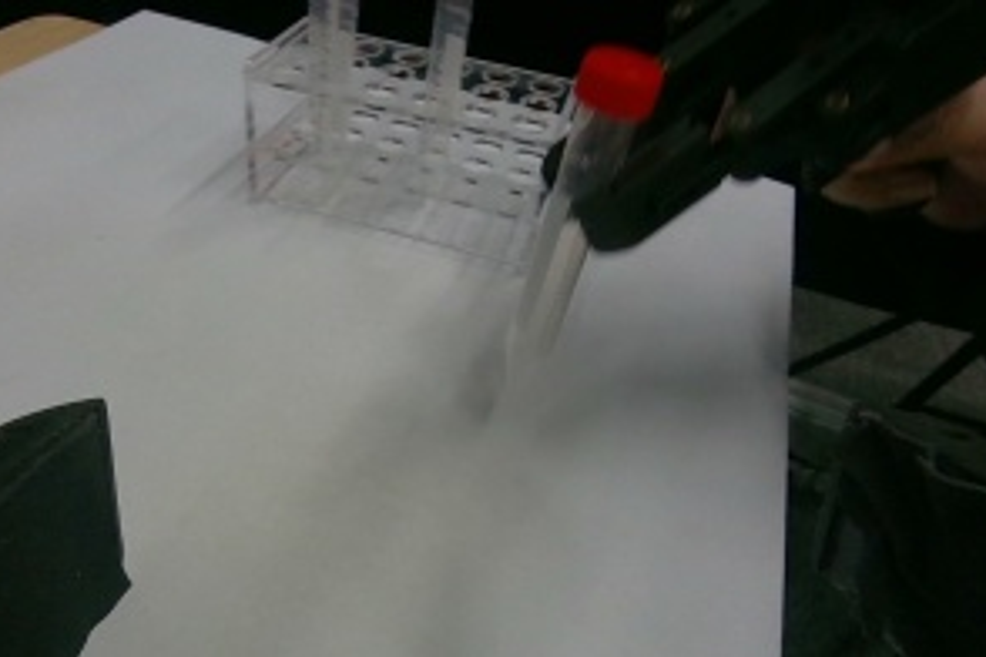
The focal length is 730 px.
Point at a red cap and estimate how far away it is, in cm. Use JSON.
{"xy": [622, 75], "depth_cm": 18.2}
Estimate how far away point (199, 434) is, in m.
0.274
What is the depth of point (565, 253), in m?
0.219
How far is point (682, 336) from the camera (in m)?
0.346
